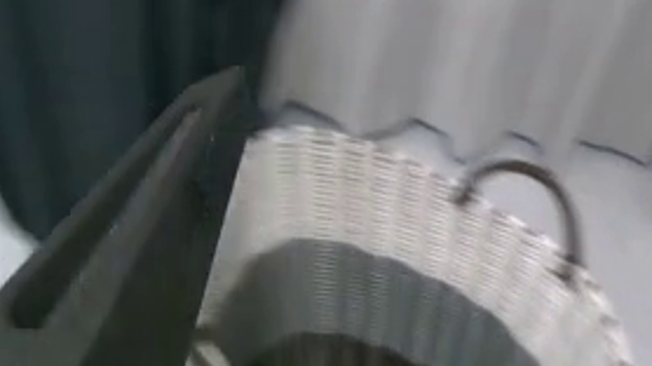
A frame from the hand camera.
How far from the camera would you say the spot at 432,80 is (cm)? 149.4 centimeters
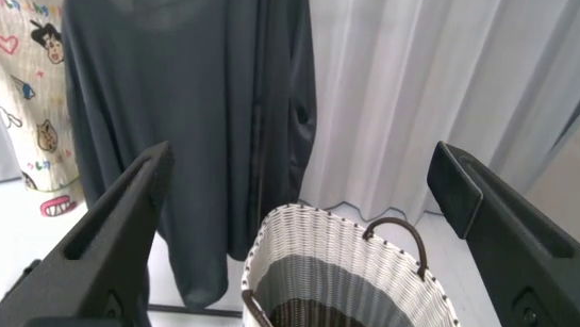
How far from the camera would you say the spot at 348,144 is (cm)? 137.8 centimeters
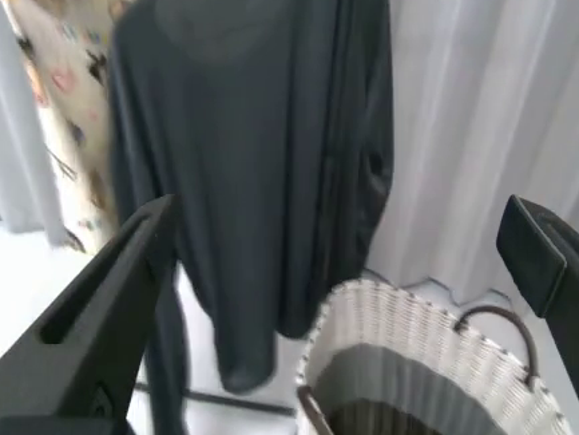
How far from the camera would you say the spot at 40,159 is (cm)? 143.6 centimeters
